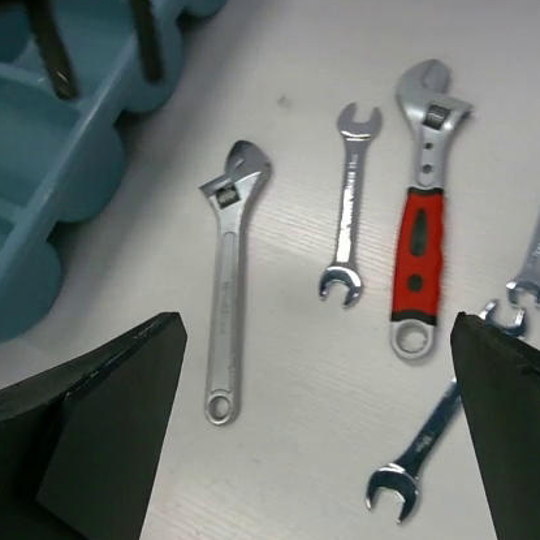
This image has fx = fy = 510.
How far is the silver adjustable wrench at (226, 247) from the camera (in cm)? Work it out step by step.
Real span ≈ 23.6 cm
Edge pixels: (205, 414), (240, 140)
Span in pixels = √((240 - 205)² + (414 - 140)²) = 276 px
Distance from the camera = focal length · real span / span in pixels = 510 · 23.6 / 276 = 43.6 cm
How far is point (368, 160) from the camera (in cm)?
43.3
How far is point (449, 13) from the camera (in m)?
0.460
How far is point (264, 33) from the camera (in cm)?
51.5
